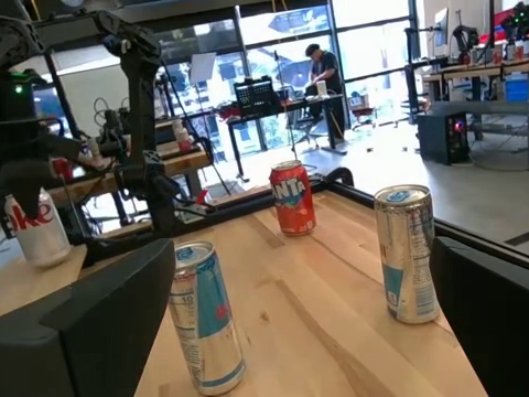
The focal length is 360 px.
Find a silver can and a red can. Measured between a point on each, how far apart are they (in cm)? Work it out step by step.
Silver can: at (402, 202), depth ≈ 32.6 cm
Red can: at (290, 183), depth ≈ 59.7 cm
Gap in the image plane ≈ 9.6 cm
Depth gap = 59.7 - 32.6 = 27.1 cm
Distance = √(gap in the image plane² + depth gap²) = √(9.6² + 27.1²) = 28.8 cm
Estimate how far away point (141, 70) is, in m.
0.684
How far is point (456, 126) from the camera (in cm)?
320.4
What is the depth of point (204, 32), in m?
4.078
